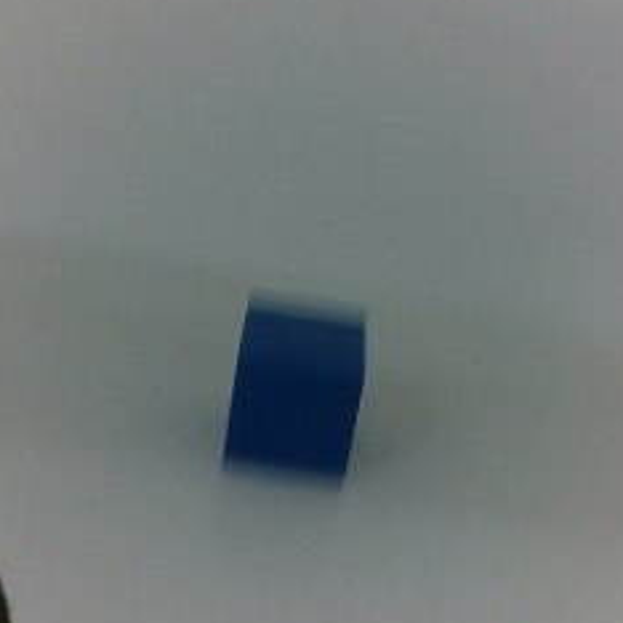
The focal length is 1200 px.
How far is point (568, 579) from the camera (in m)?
0.46
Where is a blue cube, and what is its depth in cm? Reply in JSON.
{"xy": [294, 387], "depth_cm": 47.0}
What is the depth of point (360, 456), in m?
0.52
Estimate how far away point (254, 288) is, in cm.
65.7
